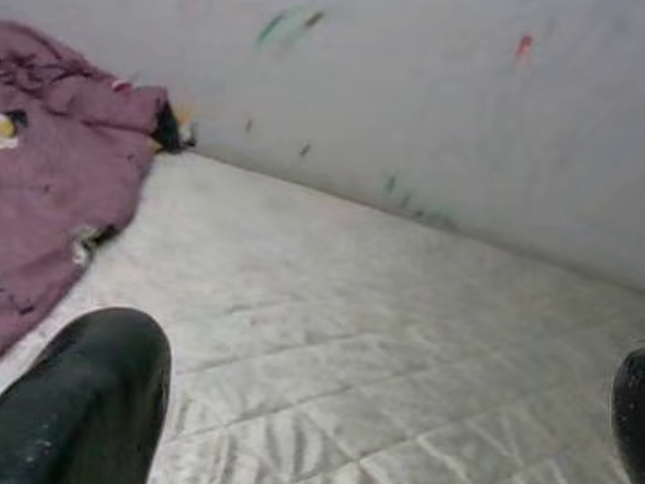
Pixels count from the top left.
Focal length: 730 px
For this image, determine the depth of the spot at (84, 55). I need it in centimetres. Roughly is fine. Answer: 141 cm
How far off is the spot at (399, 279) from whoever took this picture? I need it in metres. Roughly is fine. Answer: 1.19 m
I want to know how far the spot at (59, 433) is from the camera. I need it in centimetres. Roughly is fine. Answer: 7 cm
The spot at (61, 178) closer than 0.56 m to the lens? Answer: No
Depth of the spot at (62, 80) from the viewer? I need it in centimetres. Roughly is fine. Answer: 133 cm
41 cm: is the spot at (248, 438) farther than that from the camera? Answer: Yes
